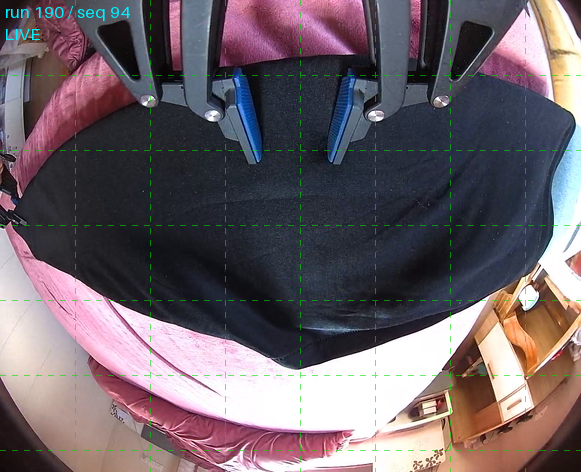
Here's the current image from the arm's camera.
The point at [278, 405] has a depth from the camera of 36.1 centimetres.
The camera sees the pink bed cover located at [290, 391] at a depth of 30.6 centimetres.
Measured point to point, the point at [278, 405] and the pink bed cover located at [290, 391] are 12.0 centimetres apart.
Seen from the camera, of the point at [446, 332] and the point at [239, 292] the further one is the point at [446, 332].
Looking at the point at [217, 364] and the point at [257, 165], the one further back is the point at [217, 364].
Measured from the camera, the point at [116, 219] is 14.5 centimetres away.
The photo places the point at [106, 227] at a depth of 14.8 centimetres.
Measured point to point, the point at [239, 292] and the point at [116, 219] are 12.4 centimetres apart.
